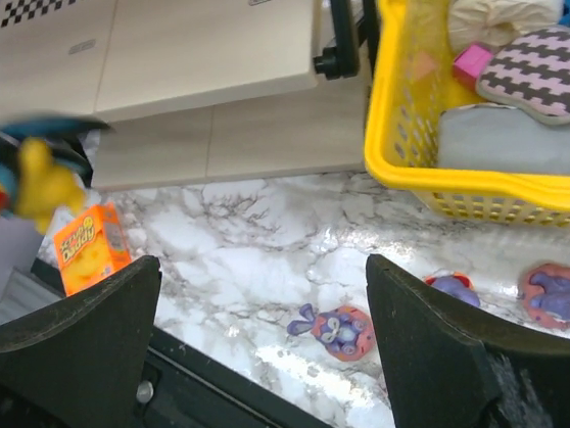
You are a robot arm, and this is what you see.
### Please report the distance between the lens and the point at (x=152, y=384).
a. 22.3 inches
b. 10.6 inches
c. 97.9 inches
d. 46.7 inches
a

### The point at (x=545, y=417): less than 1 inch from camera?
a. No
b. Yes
a

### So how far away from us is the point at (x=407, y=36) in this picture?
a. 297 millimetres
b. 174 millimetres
a

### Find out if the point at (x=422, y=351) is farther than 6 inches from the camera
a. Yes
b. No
b

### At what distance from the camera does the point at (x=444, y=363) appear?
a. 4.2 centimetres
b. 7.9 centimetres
b

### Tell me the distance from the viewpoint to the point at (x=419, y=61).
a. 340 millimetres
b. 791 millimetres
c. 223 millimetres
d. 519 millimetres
a

